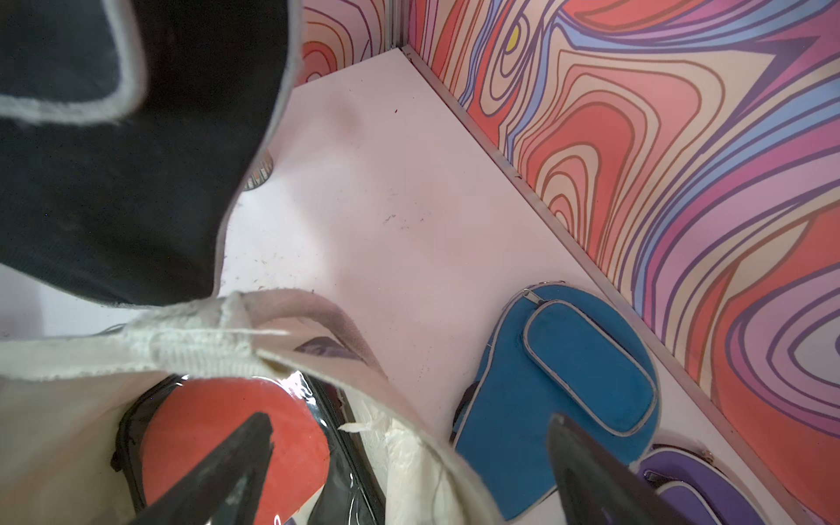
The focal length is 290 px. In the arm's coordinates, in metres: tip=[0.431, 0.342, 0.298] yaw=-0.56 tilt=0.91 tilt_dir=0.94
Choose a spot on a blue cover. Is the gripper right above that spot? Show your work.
Blue cover: pixel (567, 362)
Where the gripper would land: (385, 415)
Gap right in the image ≈ 0.209 m
Gap up in the image ≈ 0.055 m
Image right, in the arm's axes = (cos(yaw), sin(yaw)) = (cos(-0.56), sin(-0.56)) = (0.847, -0.531)
Image up, in the arm's axes = (-sin(yaw), cos(yaw)) = (0.531, 0.847)
Move = gap right * image right + gap up * image up = 0.209 * (0.847, -0.531) + 0.055 * (0.531, 0.847) = (0.206, -0.064) m
Goal = tip + move = (0.431, 0.342) + (0.206, -0.064) = (0.637, 0.278) m
Distance to move = sqrt(0.206^2 + (-0.064)^2) = 0.216 m
Lined up (within 0.02 m)? 0.216 >= 0.02, so no
